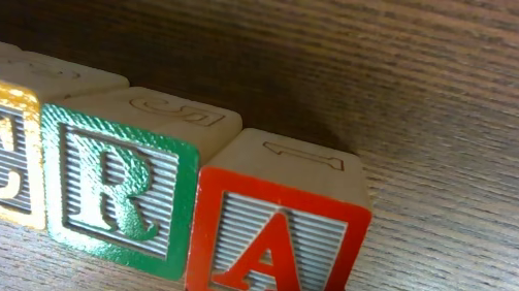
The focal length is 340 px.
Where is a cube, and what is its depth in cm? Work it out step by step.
Location: (274, 243)
Endpoints: (196, 207), (359, 251)
Apparent size = sqrt((359 - 196)^2 + (251 - 207)^2) = 169 px
Physical size: about 2.9 cm
Depth = focal length * physical size / apparent size = 340 * 2.9 / 169 = 5.8 cm
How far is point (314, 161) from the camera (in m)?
0.069
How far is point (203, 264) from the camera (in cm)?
6.3
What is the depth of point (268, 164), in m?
0.062
